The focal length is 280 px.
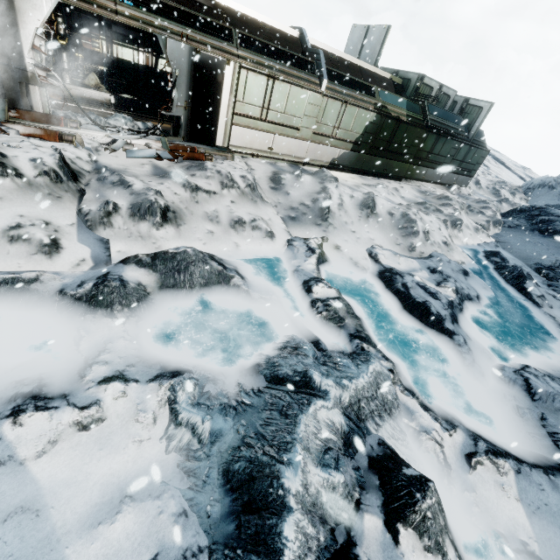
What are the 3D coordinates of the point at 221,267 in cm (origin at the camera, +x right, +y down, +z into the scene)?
(-126, -27, 604)

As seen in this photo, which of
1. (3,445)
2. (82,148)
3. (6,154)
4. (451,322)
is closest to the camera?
(3,445)

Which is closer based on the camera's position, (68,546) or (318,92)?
(68,546)

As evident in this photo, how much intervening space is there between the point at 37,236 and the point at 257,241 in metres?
4.57

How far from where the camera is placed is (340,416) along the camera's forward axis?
382 centimetres

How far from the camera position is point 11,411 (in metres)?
3.08

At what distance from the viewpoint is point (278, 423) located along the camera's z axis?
3541 millimetres

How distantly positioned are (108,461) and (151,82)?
60.0 feet

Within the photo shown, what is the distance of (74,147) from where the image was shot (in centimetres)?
727

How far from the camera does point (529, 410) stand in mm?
5336

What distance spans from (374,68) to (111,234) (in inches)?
634

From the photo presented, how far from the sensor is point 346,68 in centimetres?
1344

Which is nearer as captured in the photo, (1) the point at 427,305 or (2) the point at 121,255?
(2) the point at 121,255

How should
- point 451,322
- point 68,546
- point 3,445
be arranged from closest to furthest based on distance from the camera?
point 68,546
point 3,445
point 451,322

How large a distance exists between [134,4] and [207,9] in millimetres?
5384

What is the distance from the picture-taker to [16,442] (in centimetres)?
289

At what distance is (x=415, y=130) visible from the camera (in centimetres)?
1465

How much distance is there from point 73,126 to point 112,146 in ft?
4.21

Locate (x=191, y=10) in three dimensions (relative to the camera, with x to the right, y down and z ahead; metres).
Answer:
(-2.82, -8.54, 8.88)

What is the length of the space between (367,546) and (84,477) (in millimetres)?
2964

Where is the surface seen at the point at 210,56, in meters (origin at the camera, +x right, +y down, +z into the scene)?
(-2.24, -7.19, 9.00)

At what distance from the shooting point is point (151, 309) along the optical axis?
4.98 metres

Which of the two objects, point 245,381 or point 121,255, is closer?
point 245,381
